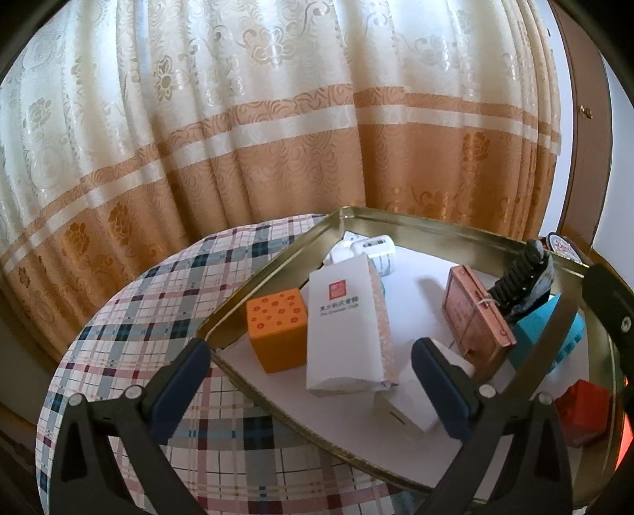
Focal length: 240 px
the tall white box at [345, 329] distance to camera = 12.2 cm
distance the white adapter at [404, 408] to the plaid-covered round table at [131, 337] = 26.4 cm
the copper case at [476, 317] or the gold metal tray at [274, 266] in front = the copper case
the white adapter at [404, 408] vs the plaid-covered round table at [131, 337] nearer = the white adapter
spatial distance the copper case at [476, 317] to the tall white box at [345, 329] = 8.4 cm
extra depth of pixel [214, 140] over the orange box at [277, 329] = 16.8 cm
